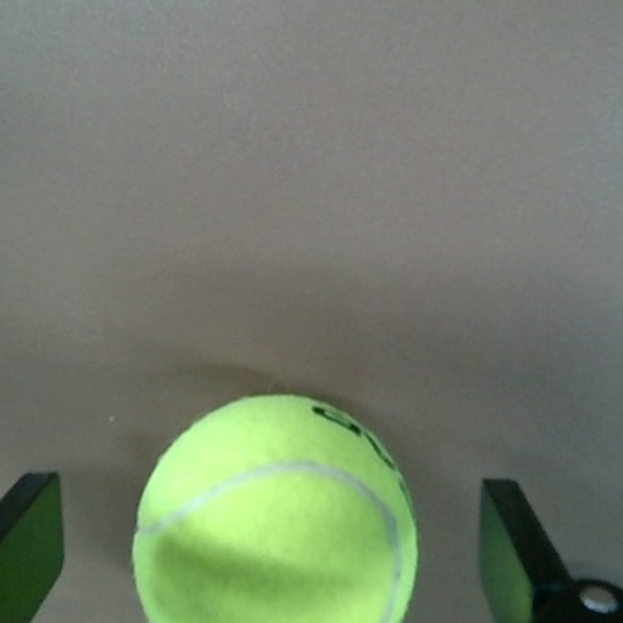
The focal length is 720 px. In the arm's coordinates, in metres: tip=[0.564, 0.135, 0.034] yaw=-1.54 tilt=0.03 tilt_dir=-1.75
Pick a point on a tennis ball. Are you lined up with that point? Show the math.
Tennis ball: at (275, 550)
Going straight down, the gripper lands at: (276, 494)
Error right in the picture ≈ 0.000 m
Error up in the picture ≈ -0.002 m
Picture right, in the arm's axes = (cos(yaw), sin(yaw)) = (cos(-1.54), sin(-1.54)) = (0.031, -1.000)
Picture up, in the arm's axes = (-sin(yaw), cos(yaw)) = (1.000, 0.031)
Move = error right × picture right + error up × picture up = 0.000 × (0.031, -1.000) + (-0.002) × (1.000, 0.031) = (-0.002, 0.000) m
Target = tip + move = (0.564, 0.135) + (-0.002, 0.000) = (0.562, 0.135) m
Length of the move = √((-0.002)² + 0.000²) = 0.002 m
Lined up (within 0.02 m)? 0.002 < 0.02, so yes
